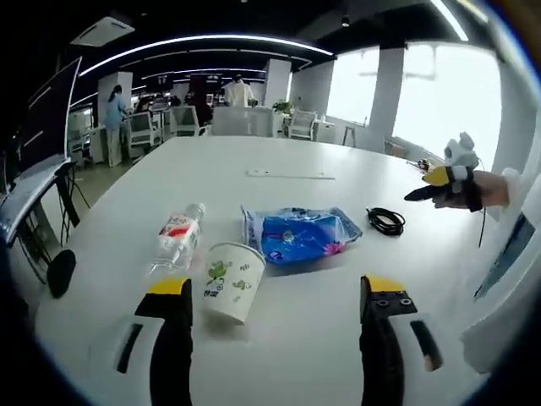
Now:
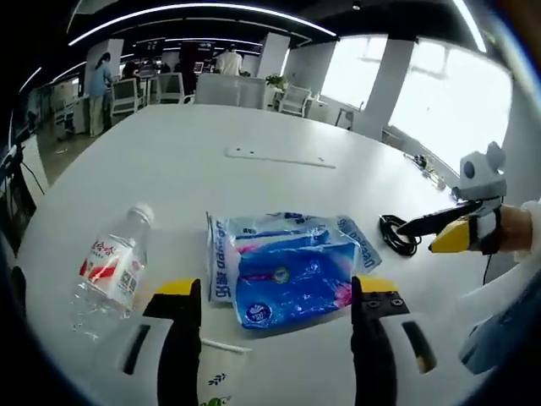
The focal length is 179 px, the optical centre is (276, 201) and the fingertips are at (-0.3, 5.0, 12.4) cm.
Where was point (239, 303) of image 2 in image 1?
[263, 251]
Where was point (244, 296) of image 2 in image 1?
[266, 246]
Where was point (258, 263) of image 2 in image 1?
[274, 227]
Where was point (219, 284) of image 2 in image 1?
[251, 244]
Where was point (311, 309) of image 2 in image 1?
[309, 255]
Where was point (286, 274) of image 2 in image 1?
[291, 235]
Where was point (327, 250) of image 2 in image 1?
[317, 222]
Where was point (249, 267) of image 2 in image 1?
[270, 228]
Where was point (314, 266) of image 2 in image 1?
[309, 231]
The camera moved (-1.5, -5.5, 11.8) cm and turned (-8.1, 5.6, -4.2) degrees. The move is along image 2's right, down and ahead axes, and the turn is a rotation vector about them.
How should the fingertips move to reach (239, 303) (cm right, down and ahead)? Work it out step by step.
In image 1: (263, 251)
Lens distortion: too large to triangulate
Estimated depth ~ 13.1 cm
Right of the camera ~ -3.1 cm
Down from the camera ~ 8.6 cm
From the fingertips = (right, down, depth) - fingertips = (-3.1, 8.6, 13.1) - (-0.3, 5.0, 12.4) = (-2.8, 3.6, 0.7) cm
If I closed now, would that point be between the fingertips? no
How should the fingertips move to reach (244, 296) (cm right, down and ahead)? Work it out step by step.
In image 1: (266, 246)
Lens distortion: too large to triangulate
Estimated depth ~ 13.6 cm
Right of the camera ~ -2.7 cm
Down from the camera ~ 8.1 cm
From the fingertips = (right, down, depth) - fingertips = (-2.7, 8.1, 13.6) - (-0.3, 5.0, 12.4) = (-2.4, 3.1, 1.2) cm
If I closed now, would that point be between the fingertips? no
